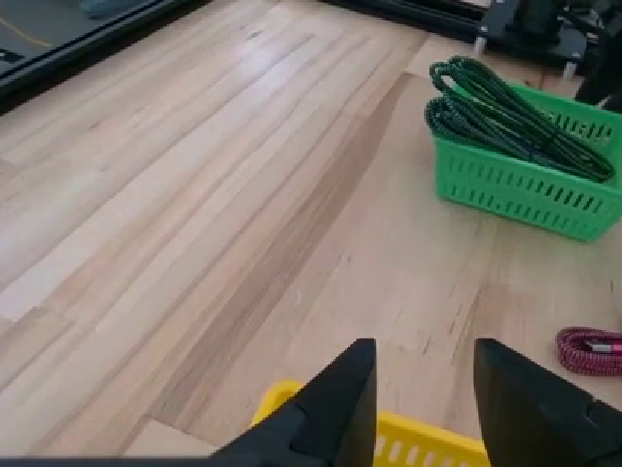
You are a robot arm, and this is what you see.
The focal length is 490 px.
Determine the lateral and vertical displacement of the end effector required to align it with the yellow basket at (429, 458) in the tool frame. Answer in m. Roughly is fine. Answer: Right: 0.01 metres / down: 0.08 metres.
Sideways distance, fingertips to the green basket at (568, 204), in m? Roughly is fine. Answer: Right: 0.12 metres.
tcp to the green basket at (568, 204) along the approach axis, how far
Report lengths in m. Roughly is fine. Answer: 0.25 metres.
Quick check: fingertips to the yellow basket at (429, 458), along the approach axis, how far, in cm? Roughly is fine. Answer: 6 centimetres.
